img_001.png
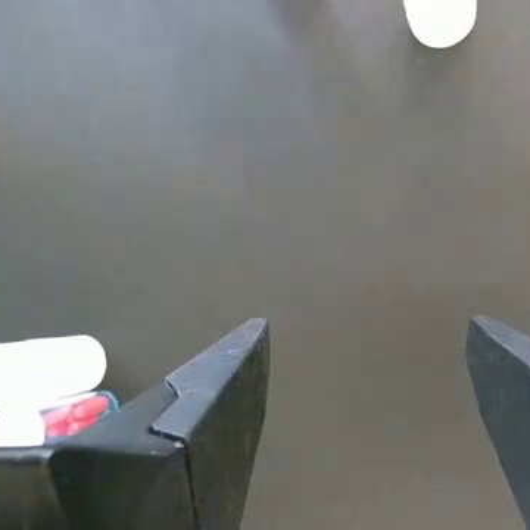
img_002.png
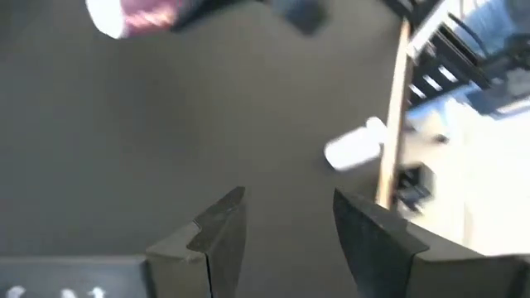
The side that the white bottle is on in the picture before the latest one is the right.
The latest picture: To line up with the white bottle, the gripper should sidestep right.
